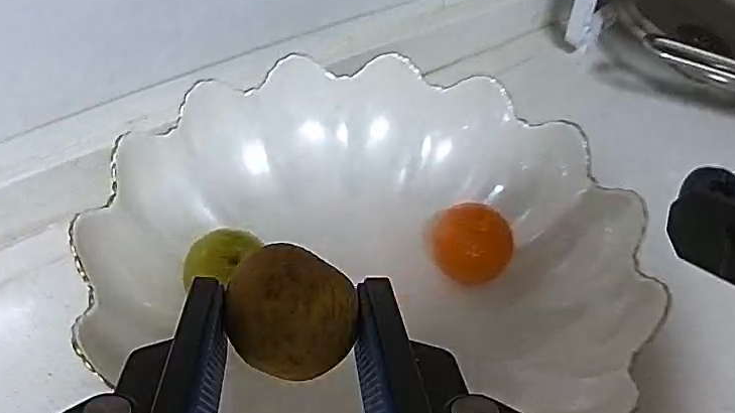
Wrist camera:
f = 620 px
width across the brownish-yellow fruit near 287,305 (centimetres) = 2
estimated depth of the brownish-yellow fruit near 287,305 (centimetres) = 10
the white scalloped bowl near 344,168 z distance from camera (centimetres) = 38
